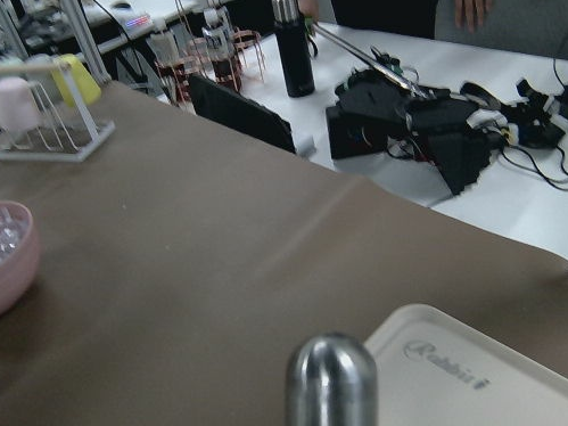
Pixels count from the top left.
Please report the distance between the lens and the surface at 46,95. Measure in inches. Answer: Looks like 39.5 in.
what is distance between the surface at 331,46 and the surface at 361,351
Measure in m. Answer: It comes to 1.478 m.
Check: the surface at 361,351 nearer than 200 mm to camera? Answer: yep
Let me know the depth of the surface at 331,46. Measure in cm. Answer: The depth is 150.7 cm.
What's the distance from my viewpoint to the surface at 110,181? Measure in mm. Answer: Maybe 949 mm.
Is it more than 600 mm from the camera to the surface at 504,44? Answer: yep
